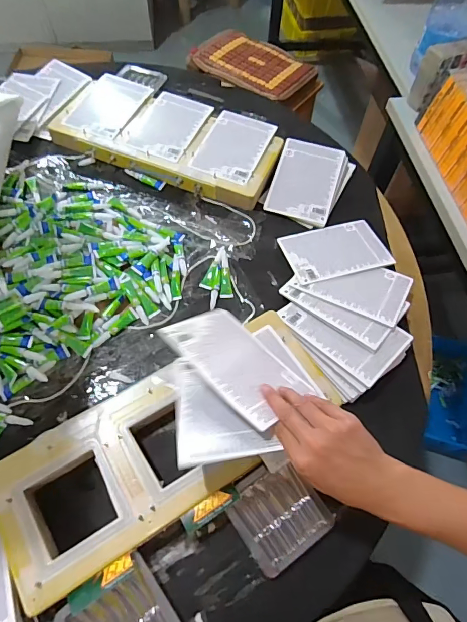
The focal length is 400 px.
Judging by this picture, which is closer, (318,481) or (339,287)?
(318,481)

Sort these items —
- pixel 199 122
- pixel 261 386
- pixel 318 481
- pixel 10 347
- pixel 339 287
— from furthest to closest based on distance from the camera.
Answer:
pixel 199 122 > pixel 339 287 > pixel 10 347 > pixel 261 386 > pixel 318 481

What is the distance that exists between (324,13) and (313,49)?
0.841 feet

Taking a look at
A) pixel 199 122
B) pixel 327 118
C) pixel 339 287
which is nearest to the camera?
pixel 339 287

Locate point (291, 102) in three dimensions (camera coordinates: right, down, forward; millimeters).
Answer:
(169, -608, 1168)

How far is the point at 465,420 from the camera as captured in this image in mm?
1341

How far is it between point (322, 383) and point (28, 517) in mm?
387

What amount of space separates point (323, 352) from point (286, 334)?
0.058 metres

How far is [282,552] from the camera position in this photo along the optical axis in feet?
1.551

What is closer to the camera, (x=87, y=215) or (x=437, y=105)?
(x=87, y=215)

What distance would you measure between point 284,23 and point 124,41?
3.089 ft

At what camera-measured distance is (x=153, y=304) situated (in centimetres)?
62.1

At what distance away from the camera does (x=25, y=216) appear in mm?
670

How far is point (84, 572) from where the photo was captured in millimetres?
434

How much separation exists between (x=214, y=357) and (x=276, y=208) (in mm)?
367

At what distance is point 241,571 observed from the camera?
1.552ft

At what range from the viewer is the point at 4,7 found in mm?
2023

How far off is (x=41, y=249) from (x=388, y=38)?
3.291 ft

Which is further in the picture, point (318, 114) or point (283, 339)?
point (318, 114)

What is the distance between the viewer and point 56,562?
438mm

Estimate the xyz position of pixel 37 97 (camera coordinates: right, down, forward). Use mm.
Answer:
(-395, -431, 809)

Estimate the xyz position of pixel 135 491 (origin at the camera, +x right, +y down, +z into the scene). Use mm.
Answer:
(-115, 212, 469)

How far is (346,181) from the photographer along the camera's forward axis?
76.1cm
